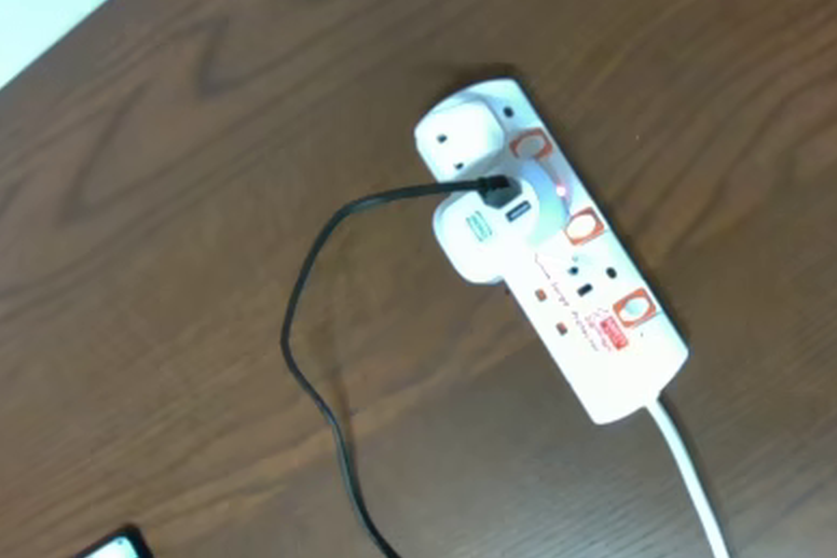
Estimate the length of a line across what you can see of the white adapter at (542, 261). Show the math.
True size: about 20.2 cm
Endpoints: (440, 105), (639, 408)
Size in pixels = sqrt((639 - 440)^2 + (408 - 105)^2) = 363 px
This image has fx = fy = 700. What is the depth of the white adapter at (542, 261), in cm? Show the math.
Depth = focal length * true size / size in pixels = 700 * 20.2 / 363 = 39.0 cm
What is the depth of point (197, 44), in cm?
45.8
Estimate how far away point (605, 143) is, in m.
0.407
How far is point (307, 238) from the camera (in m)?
0.448
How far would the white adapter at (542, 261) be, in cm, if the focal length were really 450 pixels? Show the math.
Depth = focal length * true size / size in pixels = 450 * 20.2 / 363 = 25.0 cm
